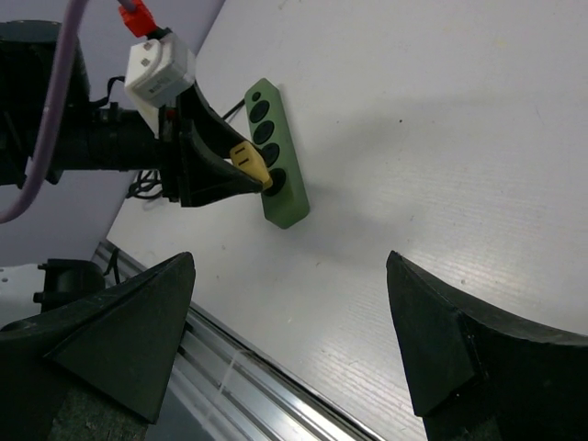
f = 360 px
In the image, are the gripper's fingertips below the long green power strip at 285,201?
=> Yes.
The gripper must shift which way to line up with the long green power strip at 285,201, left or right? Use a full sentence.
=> To center on the long green power strip at 285,201, the arm must translate left.
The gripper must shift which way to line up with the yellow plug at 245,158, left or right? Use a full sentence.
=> To center on the yellow plug at 245,158, the arm must translate left.
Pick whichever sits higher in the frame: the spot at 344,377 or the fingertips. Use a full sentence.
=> In the frame, the fingertips appear higher than the spot at 344,377.
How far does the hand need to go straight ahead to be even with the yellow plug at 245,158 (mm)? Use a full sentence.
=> Depth-wise, along the approach, the yellow plug at 245,158 lies in front of the fingers by 215 millimetres.
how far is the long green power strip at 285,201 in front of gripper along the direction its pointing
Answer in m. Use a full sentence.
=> Ignoring sideways offset, the long green power strip at 285,201 is ahead of the fingertips along the tool axis by 0.195 metres.
